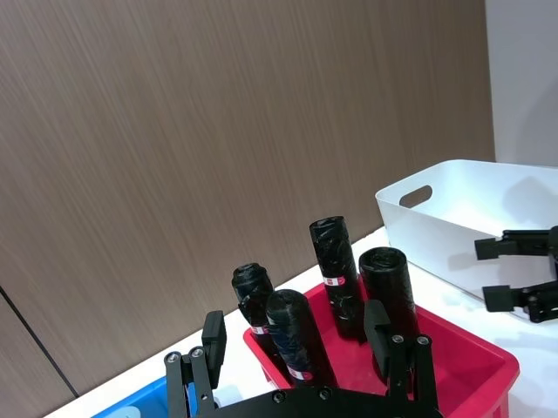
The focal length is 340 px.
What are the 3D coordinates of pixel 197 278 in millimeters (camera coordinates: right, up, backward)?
(-139, -123, -573)

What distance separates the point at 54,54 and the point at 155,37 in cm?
12.9

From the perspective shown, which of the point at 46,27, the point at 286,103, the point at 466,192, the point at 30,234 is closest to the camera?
the point at 46,27

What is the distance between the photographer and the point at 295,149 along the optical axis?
23.90 inches

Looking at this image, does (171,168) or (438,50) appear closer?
(171,168)

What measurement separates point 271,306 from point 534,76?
0.758 m

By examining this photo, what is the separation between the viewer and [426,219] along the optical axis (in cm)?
48.3

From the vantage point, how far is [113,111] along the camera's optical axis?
47.5cm

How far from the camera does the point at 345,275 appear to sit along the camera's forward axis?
1.437ft

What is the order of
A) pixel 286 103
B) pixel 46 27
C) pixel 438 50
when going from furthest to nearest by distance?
pixel 438 50
pixel 286 103
pixel 46 27

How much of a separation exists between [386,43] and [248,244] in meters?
0.456

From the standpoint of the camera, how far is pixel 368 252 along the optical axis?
0.348 m

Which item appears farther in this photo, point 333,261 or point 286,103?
point 286,103

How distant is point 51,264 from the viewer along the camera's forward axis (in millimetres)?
474

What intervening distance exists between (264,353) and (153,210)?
0.891 ft

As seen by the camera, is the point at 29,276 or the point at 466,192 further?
the point at 466,192

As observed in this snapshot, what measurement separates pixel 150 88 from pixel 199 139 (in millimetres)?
99

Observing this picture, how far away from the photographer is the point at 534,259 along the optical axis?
0.352 meters

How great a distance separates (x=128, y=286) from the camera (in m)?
0.526

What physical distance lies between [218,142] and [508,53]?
661 millimetres

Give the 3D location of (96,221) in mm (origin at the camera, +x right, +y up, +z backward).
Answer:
(-265, -25, -490)

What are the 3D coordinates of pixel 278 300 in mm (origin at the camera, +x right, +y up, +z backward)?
(-2, -89, -319)

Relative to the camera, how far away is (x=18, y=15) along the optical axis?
41.4 cm
